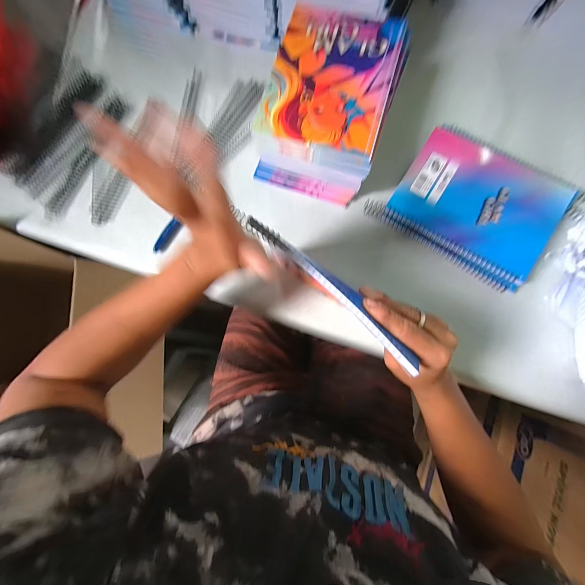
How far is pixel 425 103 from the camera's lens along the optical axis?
1.366 feet

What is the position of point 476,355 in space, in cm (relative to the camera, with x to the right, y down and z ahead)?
(24.4, 8.3, 34.8)

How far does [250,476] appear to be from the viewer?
0.714 feet

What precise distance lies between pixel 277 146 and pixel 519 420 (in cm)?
77.8

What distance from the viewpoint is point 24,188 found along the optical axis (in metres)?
0.425

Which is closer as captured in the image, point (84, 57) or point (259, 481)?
point (259, 481)

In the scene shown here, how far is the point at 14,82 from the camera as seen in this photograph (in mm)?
462

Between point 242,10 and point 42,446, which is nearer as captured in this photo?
point 42,446

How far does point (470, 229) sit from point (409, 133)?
0.611ft

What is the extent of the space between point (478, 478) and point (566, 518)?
39.0cm

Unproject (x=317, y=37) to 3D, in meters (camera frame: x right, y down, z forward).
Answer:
(0.033, -0.325, 0.336)

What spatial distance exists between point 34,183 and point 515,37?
0.793 meters

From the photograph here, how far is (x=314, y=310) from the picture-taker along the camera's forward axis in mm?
364

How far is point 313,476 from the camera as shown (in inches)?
8.96

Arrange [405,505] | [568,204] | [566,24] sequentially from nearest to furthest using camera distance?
1. [405,505]
2. [568,204]
3. [566,24]

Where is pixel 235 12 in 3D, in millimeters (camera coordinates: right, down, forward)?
(-90, -447, 424)

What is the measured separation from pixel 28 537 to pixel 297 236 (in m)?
0.352

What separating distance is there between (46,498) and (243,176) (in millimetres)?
390

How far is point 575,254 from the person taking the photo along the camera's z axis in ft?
1.070

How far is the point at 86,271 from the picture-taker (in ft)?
1.806

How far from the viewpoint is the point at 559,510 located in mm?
460

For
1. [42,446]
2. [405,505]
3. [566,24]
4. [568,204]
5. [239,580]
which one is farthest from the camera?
[566,24]

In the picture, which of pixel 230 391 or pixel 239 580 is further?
pixel 230 391
